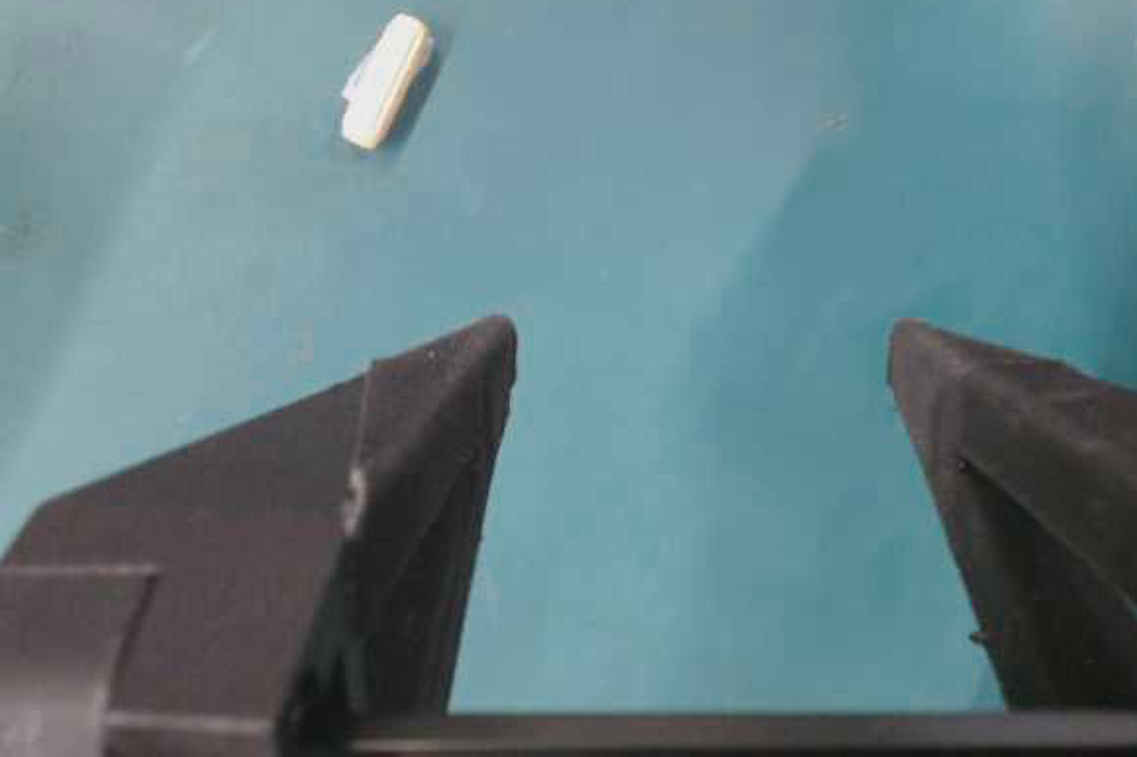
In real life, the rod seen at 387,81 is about 2.4 cm long.
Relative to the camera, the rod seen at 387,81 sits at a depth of 21.2 cm.
